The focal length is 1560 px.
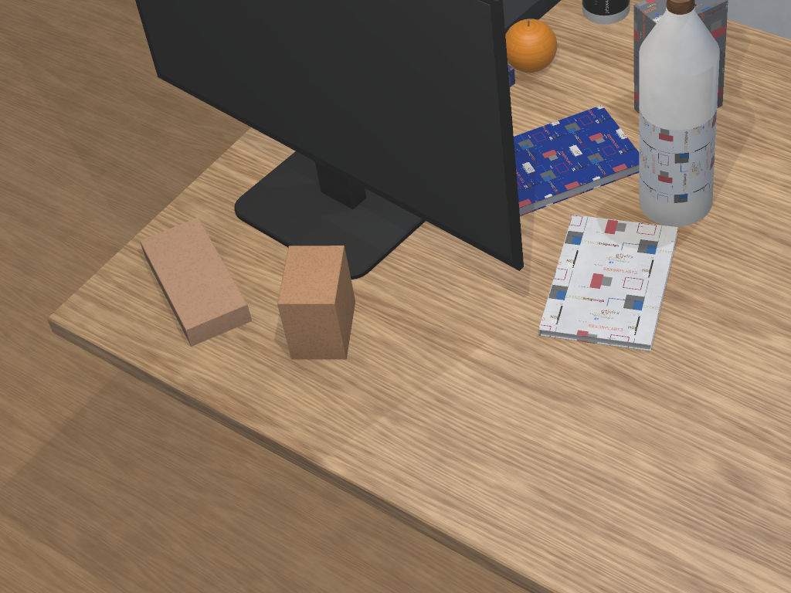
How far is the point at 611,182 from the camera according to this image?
6.362ft

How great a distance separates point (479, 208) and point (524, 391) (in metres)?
0.209

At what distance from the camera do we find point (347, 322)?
1.804 m

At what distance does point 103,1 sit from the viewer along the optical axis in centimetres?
368.6

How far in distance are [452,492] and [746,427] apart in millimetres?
322

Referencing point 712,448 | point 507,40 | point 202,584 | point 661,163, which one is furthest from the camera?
point 202,584

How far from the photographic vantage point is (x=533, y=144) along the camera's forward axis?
6.500 ft

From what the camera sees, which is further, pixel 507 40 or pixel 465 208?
pixel 507 40

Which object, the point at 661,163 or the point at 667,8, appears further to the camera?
the point at 661,163

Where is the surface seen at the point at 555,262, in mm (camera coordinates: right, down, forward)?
(191, -41, 1860)

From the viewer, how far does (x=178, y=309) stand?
6.026ft

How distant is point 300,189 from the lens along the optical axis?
1981 mm

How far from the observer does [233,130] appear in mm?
3318

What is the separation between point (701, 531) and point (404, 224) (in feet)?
1.818

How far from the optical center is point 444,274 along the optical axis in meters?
1.867

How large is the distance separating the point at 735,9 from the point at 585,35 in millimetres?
300

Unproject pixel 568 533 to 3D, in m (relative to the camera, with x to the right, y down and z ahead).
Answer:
(0.177, 0.243, 1.603)
